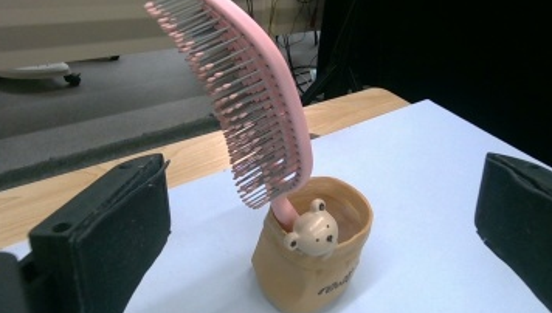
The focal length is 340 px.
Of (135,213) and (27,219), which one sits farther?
(27,219)

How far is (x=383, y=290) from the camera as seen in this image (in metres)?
0.283

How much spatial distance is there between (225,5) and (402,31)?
131.6 centimetres

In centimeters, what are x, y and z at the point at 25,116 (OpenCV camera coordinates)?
(-104.2, -16.6, 142.3)

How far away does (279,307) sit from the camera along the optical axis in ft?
0.831

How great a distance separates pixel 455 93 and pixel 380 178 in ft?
3.012

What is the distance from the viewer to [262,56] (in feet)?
0.426

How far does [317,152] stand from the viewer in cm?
42.6

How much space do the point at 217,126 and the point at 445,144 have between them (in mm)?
1169

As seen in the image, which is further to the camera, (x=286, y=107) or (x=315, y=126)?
(x=315, y=126)

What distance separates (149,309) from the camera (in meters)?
0.252

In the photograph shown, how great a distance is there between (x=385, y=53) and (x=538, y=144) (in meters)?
0.667

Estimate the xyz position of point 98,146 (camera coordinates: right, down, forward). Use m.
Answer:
(-0.690, -0.040, 1.328)

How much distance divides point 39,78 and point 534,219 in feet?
6.304

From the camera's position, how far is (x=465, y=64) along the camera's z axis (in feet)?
3.493

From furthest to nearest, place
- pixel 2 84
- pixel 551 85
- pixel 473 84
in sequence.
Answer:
pixel 2 84 → pixel 473 84 → pixel 551 85

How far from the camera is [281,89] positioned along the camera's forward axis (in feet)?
0.450

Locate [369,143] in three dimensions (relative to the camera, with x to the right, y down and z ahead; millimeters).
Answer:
(128, -18, 454)

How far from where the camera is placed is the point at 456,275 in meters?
0.301

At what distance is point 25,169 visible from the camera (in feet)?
3.909

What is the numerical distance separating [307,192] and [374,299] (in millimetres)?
105

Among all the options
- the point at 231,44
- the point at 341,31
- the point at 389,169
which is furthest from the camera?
the point at 341,31

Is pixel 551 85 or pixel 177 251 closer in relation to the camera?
pixel 177 251
